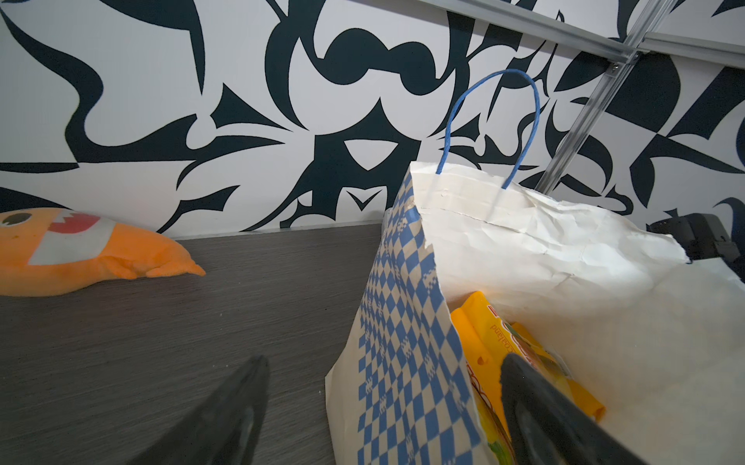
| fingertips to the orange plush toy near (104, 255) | 427 millimetres |
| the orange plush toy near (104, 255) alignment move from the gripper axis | left by 352 millimetres, then down by 97 millimetres |
